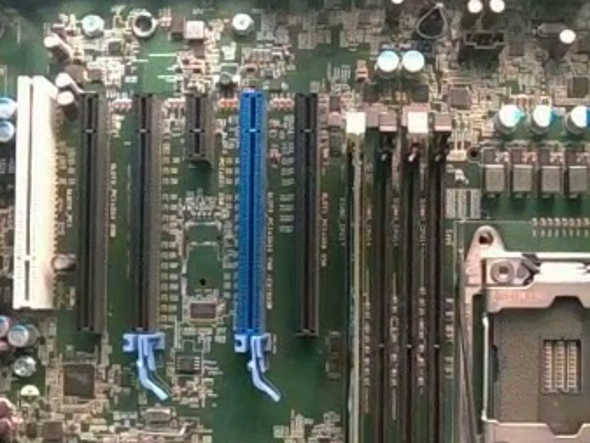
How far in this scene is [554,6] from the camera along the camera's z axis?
0.887 ft

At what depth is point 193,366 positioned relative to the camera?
26.1 cm

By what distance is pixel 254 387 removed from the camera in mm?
260

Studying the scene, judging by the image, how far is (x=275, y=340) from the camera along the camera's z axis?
0.858ft

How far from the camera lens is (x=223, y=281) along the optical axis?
0.266m

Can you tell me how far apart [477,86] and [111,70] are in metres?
0.142

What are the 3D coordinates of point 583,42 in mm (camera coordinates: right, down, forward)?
(111, -68, 268)

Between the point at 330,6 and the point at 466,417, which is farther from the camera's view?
the point at 330,6

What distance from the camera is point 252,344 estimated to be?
0.248m

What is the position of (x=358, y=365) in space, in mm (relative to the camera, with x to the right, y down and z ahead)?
(24, 54, 255)

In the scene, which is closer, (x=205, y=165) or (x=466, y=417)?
(x=466, y=417)

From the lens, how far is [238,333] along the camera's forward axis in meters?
0.255

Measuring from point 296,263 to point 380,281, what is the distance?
0.033 m

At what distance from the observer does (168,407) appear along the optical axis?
0.261 meters

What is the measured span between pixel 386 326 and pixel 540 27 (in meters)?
0.129

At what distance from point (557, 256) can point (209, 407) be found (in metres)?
0.144

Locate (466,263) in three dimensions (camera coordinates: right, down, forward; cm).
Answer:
(6.5, 1.6, 25.9)

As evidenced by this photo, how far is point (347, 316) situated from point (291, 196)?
1.99 inches

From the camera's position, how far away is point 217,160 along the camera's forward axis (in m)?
0.273

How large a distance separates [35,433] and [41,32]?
0.157m

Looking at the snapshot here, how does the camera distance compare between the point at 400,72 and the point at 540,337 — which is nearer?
the point at 540,337
